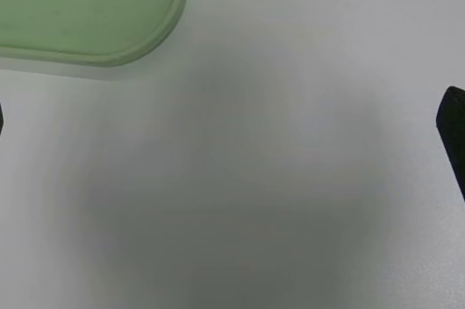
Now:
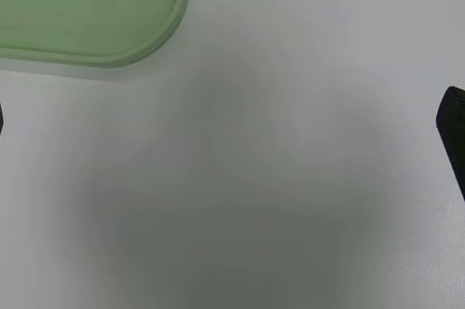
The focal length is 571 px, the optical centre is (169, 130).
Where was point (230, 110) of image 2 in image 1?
[228, 109]
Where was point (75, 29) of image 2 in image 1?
[73, 27]
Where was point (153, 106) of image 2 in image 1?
[151, 105]
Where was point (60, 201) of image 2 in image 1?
[58, 201]
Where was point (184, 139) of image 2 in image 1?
[182, 138]
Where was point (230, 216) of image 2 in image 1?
[228, 216]
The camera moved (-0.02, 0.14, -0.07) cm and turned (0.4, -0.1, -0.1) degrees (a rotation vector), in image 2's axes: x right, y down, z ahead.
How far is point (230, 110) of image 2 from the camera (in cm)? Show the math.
In image 1: (228, 109)
Lens distortion: small
With the camera's turn undone = (228, 109) rotated by (-0.4, 0.1, 0.1) degrees = (229, 113)
Parallax in y = 113 - 110 = 3 px, too small to triangulate
Depth: about 22.8 cm
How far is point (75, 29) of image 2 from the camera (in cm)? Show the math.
In image 1: (73, 27)
Lens distortion: small
With the camera's turn undone = (73, 27) rotated by (-0.4, 0.1, 0.1) degrees = (74, 31)
Parallax in y = 31 - 29 = 2 px, too small to triangulate
Depth: about 25.4 cm
